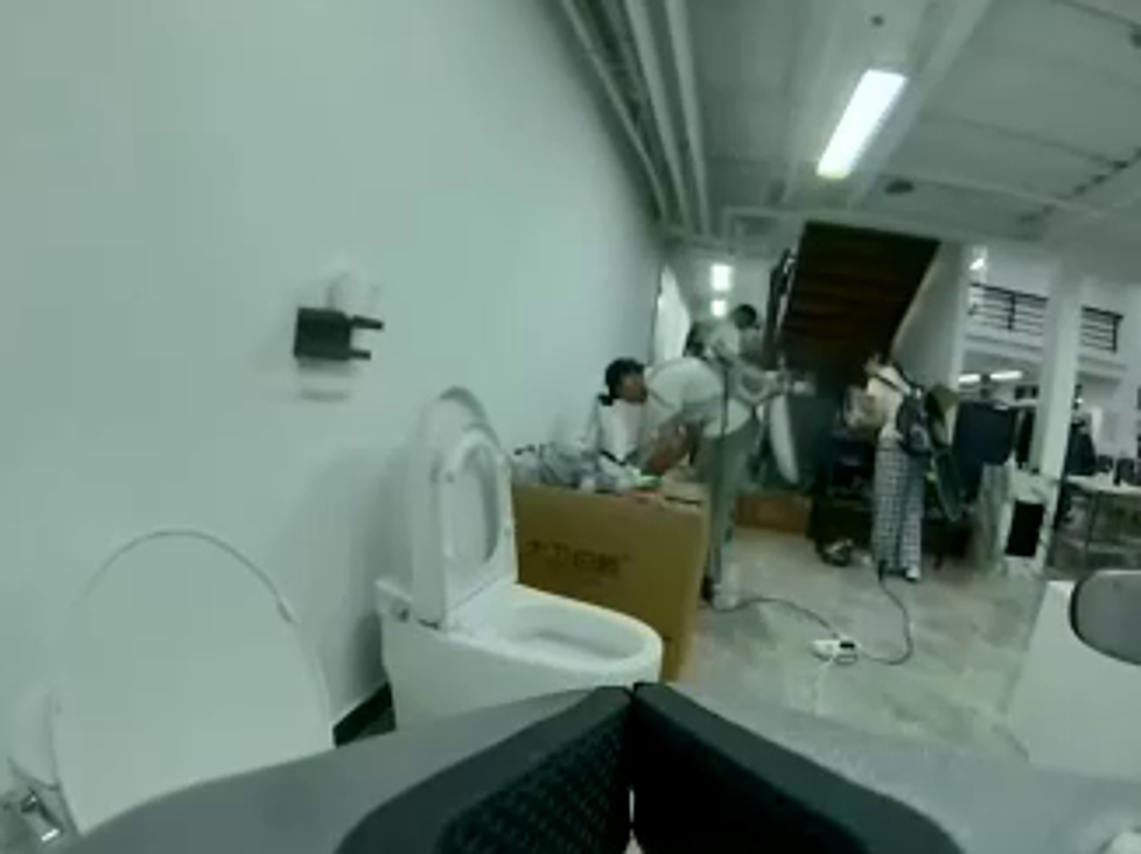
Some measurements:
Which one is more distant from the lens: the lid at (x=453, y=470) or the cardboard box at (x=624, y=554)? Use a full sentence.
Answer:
For the lid at (x=453, y=470) versus the cardboard box at (x=624, y=554), the deeper object is the cardboard box.
